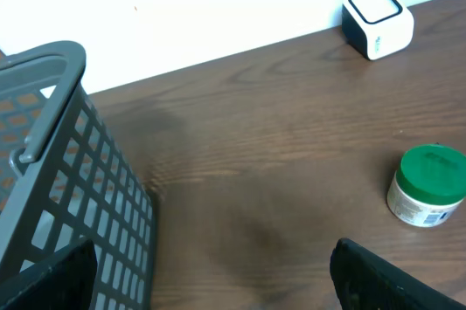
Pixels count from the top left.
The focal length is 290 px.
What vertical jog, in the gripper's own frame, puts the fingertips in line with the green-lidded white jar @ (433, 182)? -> 84 millimeters down
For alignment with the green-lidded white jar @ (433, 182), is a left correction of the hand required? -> no
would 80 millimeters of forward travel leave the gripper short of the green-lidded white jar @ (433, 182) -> yes
